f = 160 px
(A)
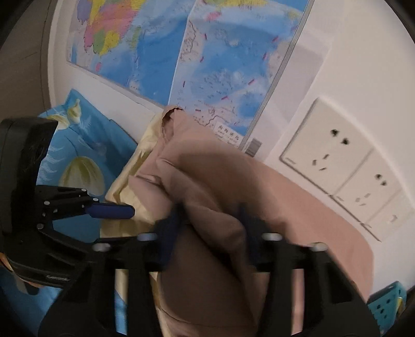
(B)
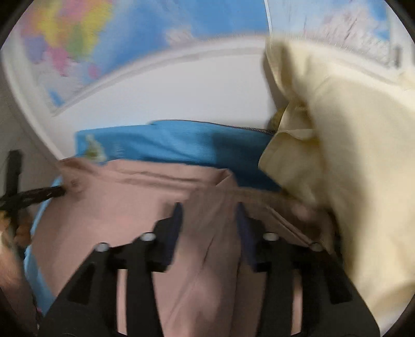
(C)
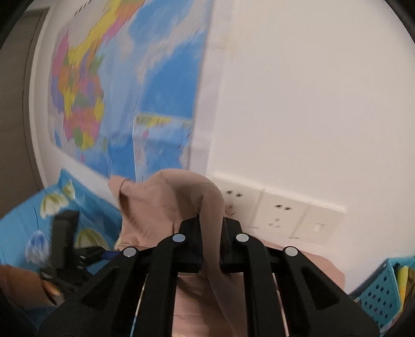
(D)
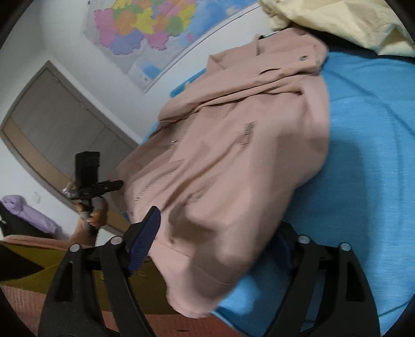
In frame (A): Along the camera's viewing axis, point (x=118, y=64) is 23.2 cm out.
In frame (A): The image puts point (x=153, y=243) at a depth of 6.7 cm.
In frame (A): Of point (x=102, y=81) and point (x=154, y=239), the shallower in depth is point (x=154, y=239).
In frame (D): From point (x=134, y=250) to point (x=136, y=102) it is 114.9 cm.
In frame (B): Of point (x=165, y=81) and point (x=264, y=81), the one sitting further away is point (x=165, y=81).
